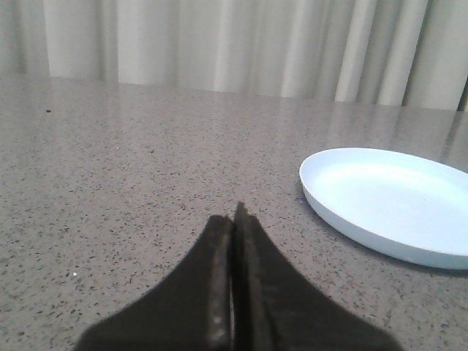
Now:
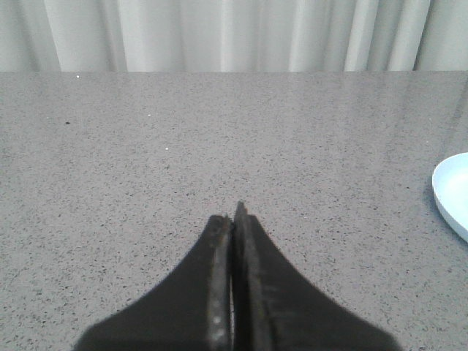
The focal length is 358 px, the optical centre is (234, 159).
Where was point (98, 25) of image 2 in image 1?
[94, 34]
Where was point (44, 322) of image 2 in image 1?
out of view
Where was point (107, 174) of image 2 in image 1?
[84, 151]
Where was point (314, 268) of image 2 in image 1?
[313, 246]
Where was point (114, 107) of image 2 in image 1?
[100, 103]
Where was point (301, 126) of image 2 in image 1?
[294, 134]
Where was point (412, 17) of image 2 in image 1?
[400, 55]
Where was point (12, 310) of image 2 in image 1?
out of view
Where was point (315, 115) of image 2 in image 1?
[308, 128]
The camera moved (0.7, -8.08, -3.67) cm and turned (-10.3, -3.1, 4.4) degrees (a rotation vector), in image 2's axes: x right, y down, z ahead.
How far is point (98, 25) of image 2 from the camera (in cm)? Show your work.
Match in image 1: (94, 34)
Lens distortion: small
With the camera's turn undone = (94, 34) rotated by (10.3, 3.1, -4.4) degrees = (93, -29)
Disparity in y = -29 - 25 = -54 px
Pixels from centre = -29 - 159 = -188 px
Depth = (focal length · move down - pixels from centre · move ahead) / disparity = (358 · (-8.08) - (-188) · (-3.67)) / (-54) = (-2892.64 - 689.96) / (-54) = -3582.6 / (-54) = 66.3 cm
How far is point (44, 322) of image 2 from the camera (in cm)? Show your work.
Match in image 1: out of view, so can't triangulate
Estimated depth ≈ 26.0 cm
